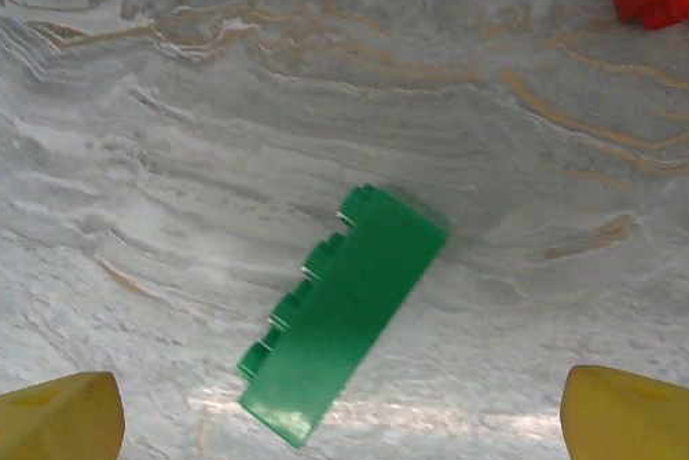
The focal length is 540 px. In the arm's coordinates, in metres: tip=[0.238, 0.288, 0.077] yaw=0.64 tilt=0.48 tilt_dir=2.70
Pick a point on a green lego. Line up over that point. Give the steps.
Green lego: at (361, 272)
Spot straight below the gripper: (373, 345)
Error right in the picture ≈ -0.002 m
Error up in the picture ≈ 0.017 m
Picture right, in the arm's axes = (cos(yaw), sin(yaw)) = (cos(0.64), sin(0.64)) = (0.802, 0.597)
Picture up, in the arm's axes = (-sin(yaw), cos(yaw)) = (-0.597, 0.802)
Move = error right × picture right + error up × picture up = -0.002 × (0.802, 0.597) + 0.017 × (-0.597, 0.802) = (-0.012, 0.012) m
New position = tip + move = (0.238, 0.288) + (-0.012, 0.012) = (0.226, 0.300) m
Distance to move = √((-0.012)² + 0.012²) = 0.017 m
Lined up to begin with (within 0.02 m)? 0.017 < 0.02, so yes
